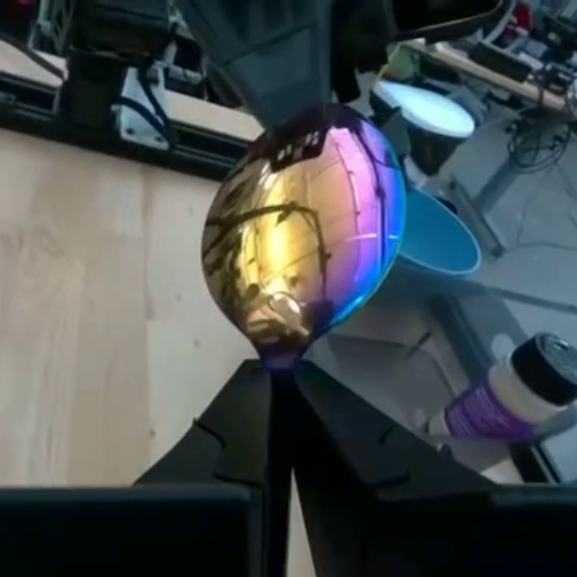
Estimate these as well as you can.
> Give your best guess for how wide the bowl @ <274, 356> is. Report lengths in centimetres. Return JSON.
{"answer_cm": 5.1}
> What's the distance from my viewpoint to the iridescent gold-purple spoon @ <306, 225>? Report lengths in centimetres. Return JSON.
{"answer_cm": 10.3}
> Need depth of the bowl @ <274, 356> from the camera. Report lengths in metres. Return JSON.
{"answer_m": 0.099}
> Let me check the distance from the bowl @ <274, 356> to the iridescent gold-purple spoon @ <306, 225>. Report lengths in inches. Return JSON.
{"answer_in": 1.1}
